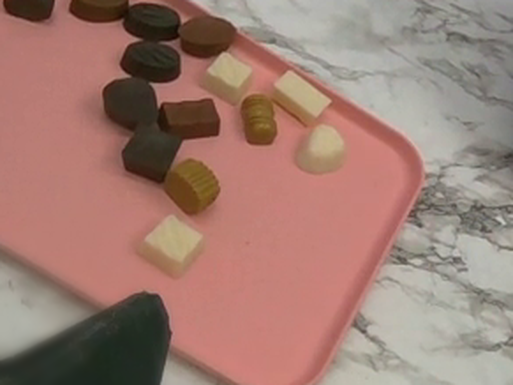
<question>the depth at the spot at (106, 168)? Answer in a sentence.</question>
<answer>Judging by eye, the spot at (106, 168) is 46.5 cm from the camera.</answer>
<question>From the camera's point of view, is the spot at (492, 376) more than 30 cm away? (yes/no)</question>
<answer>yes</answer>
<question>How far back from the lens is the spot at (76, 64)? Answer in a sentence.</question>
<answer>Seen from the camera, the spot at (76, 64) lies at a depth of 50.3 cm.</answer>
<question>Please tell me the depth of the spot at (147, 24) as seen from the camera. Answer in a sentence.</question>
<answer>Looking through the camera, the spot at (147, 24) is about 52.1 cm away.</answer>
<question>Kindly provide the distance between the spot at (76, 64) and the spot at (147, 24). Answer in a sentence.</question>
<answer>The vector from the spot at (76, 64) to the spot at (147, 24) has a length of 5.2 cm.</answer>
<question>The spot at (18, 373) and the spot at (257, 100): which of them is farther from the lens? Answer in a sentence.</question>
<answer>Between the spot at (18, 373) and the spot at (257, 100), the greater distance from the camera belongs to the spot at (257, 100).</answer>
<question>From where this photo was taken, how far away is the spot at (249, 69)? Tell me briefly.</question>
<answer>The depth of the spot at (249, 69) is 51.8 cm.</answer>
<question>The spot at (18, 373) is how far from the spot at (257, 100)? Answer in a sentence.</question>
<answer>The vector from the spot at (257, 100) to the spot at (18, 373) has a length of 40.9 cm.</answer>
